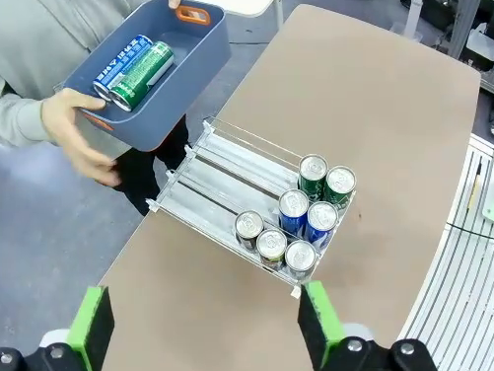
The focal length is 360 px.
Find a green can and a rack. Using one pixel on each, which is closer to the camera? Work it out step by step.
Green can: at (144, 73), depth ≈ 58.3 cm
Rack: at (235, 172), depth ≈ 78.4 cm
Comparison: 58.3 < 78.4
Closer: green can
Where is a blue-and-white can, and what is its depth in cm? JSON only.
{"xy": [321, 212], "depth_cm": 56.6}
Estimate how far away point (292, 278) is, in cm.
64.9
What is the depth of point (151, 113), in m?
0.53
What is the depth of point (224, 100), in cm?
201.6
